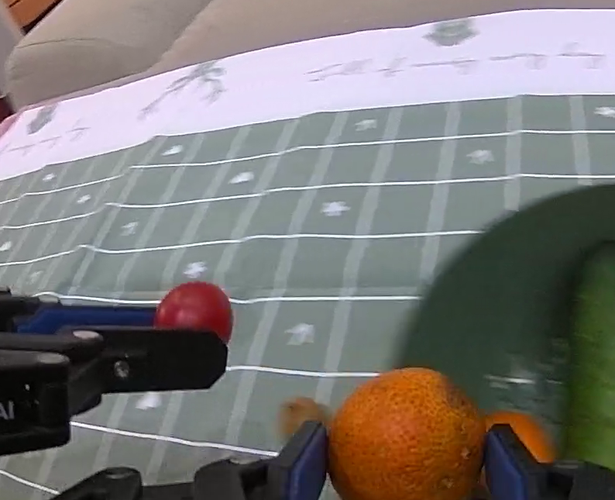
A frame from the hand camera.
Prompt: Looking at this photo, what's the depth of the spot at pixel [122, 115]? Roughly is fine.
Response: 64cm

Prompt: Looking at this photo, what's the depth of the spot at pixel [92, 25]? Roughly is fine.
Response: 79cm

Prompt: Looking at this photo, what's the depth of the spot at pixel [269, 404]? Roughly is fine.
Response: 31cm

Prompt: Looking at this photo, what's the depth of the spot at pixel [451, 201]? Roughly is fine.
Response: 36cm

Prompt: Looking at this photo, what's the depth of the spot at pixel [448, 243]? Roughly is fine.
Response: 34cm

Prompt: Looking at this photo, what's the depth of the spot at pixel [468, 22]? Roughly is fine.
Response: 52cm

